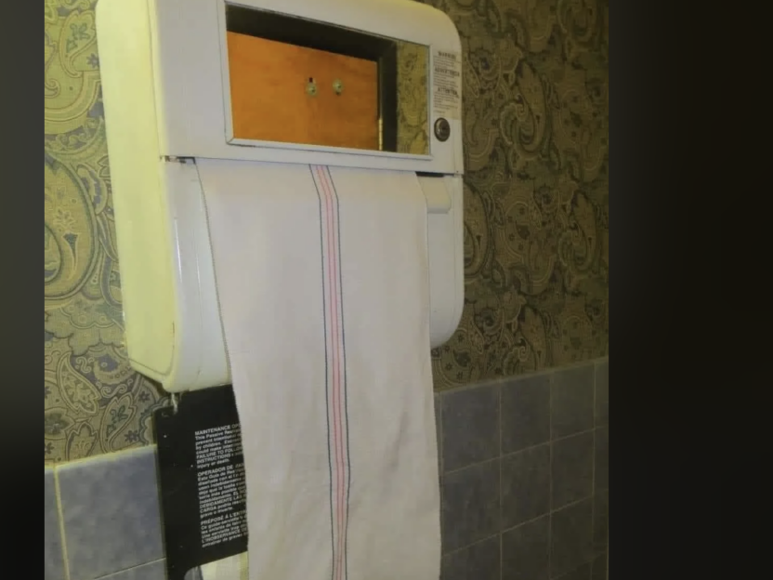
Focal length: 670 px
With the gripper opened to 6.8 cm, will the square wall tile at (111,513) fit between the fingers?
no

From the camera, how far is the square wall tile at (111,513), in centimeters?
around 76.6 cm

